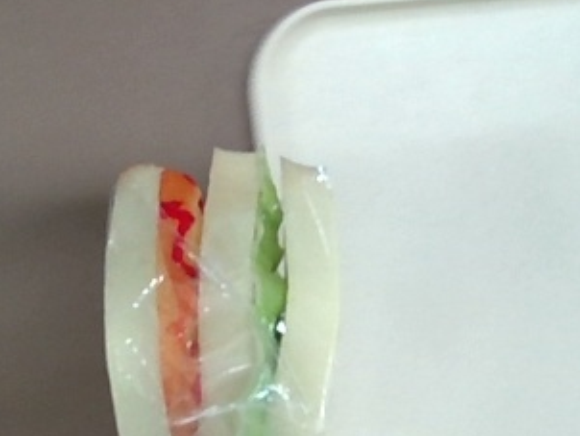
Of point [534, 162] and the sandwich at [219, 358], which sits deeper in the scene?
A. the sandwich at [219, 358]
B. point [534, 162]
B.

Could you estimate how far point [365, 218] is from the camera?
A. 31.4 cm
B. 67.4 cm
A.

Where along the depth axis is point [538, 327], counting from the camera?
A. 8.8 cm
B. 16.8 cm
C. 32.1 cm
C.

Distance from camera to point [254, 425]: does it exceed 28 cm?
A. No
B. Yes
A.

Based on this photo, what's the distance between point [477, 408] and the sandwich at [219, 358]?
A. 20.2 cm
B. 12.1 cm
A.

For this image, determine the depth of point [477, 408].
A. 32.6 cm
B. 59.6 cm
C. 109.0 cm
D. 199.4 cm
A.

